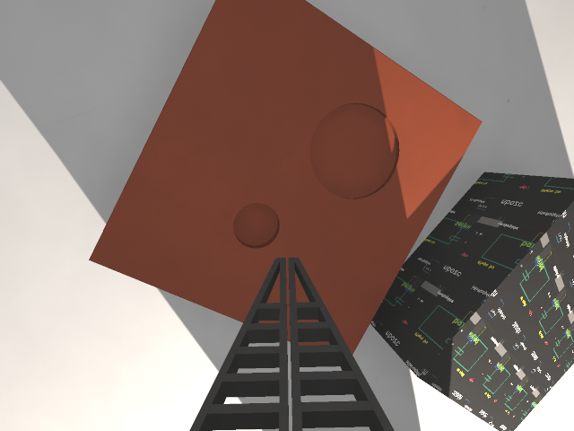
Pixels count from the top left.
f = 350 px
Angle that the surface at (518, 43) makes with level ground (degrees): 0
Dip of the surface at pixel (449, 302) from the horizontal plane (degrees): 90
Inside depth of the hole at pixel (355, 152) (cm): 0.4
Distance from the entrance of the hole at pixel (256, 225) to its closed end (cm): 0.7
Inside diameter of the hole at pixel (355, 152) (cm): 5.2
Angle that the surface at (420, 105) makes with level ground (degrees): 0
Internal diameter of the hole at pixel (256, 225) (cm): 2.5
